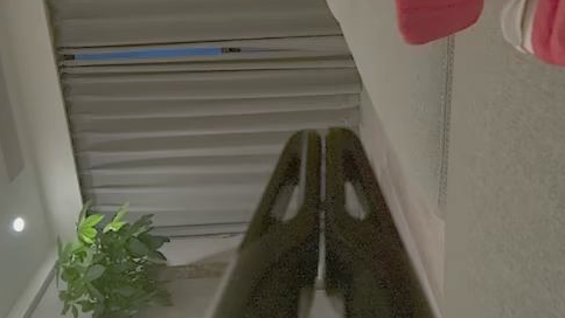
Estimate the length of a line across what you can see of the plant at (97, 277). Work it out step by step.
Actual size ≈ 62.0 cm
Endpoints: (57, 279), (163, 275)
Size in pixels = √((163 - 57)² + (279 - 275)²) = 106 px
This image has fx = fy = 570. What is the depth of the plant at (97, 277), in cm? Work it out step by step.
Distance = focal length · actual size / size in pixels = 570 · 62.0 / 106 = 333.4 cm
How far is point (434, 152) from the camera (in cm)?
63.2
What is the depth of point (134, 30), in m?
3.793
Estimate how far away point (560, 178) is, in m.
0.232
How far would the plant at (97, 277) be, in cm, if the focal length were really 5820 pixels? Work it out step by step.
Distance = focal length · actual size / size in pixels = 5820 · 62.0 / 106 = 3404.2 cm
